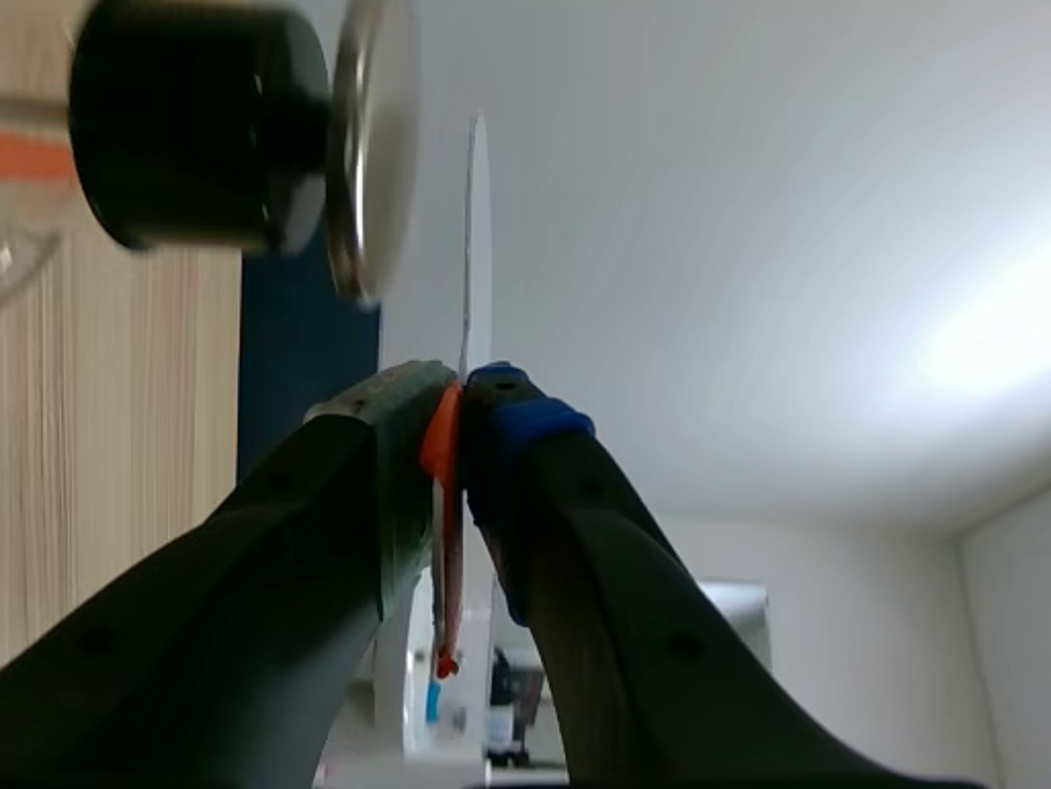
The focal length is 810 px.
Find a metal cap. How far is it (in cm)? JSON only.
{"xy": [375, 76], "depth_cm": 10.1}
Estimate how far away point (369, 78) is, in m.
0.098
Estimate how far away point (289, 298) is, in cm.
54.5
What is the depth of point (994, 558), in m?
2.579
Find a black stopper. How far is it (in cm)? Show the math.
Pixel: (199, 97)
Edge pixels: (195, 242), (202, 0)
Size in pixels = sqrt((202 - 195)^2 + (242 - 0)^2) = 242 px
Real size ≈ 3.3 cm
Distance from the camera = focal length * real size / size in pixels = 810 * 3.3 / 242 = 11.0 cm
